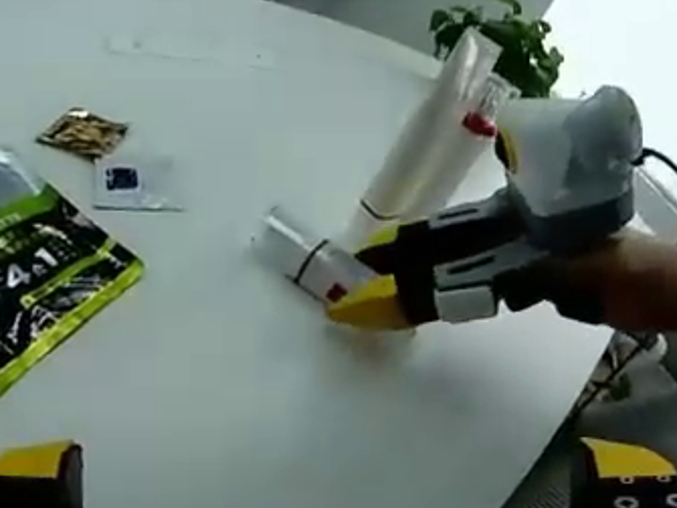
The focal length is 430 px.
How far off is the potted plant at (502,31) from the white sachet at (132,185)?
Answer:
The actual distance between the white sachet at (132,185) and the potted plant at (502,31) is close to 942mm.
Need to know how much deeper the white sachet at (132,185) is than the green pouch at (9,272).
Answer:
The depth of the white sachet at (132,185) minus the depth of the green pouch at (9,272) comes out to 99mm.
closer one? the point at (279,365) / the gold sachet at (83,134)
Answer:
Of the gold sachet at (83,134) and the point at (279,365), the one nearer the lens is the point at (279,365).
Find the distance between the potted plant at (502,31) and the camera.
Answer:
The depth of the potted plant at (502,31) is 874mm.
Find out if the point at (302,448) is farther than 110mm from the camera
Answer:
yes
